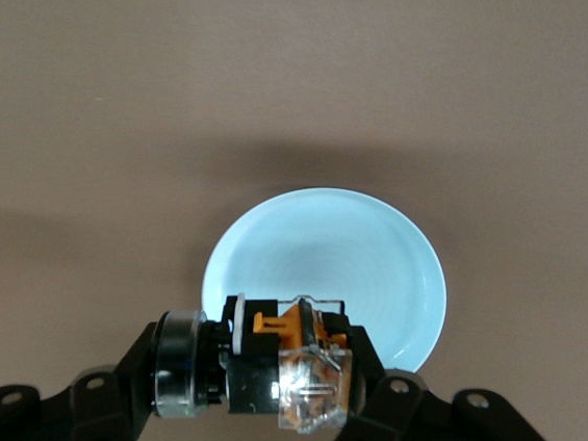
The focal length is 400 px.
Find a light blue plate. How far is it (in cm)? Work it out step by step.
Pixel: (317, 241)
Opposite edges: (221, 238), (444, 300)
Apparent size = sqrt((444 - 221)**2 + (300 - 238)**2) = 231 px
Actual size ~ 17.3 cm
Depth = focal length * actual size / apparent size = 400 * 17.3 / 231 = 30.0 cm
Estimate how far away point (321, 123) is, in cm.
29.2
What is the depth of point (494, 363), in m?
0.330
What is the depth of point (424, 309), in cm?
31.1
